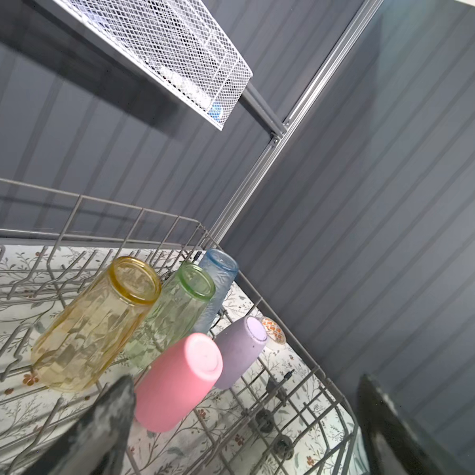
If the robot picked up the blue tumbler at column 217, row 263 and set it down at the pink tumbler at column 183, row 375, would the object move farther from the camera or closer to the camera?
closer

Would the fingers be to the right of the blue tumbler at column 217, row 263 in this picture? Reply YES or NO.
YES

Need to move the gripper away from the pink tumbler at column 183, row 375 — which way sideways should it go?
right

Up or down: where is the pink tumbler at column 183, row 375 in the image relative to the blue tumbler at column 217, row 263?
down

Looking at the picture, is the blue tumbler at column 217, row 263 down or up from the lilac tumbler at column 241, row 342? Just say which.
up

